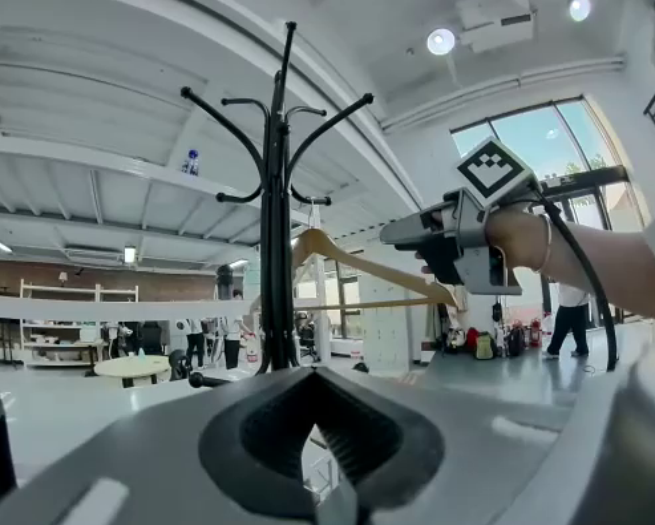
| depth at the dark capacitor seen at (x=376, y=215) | not in frame |
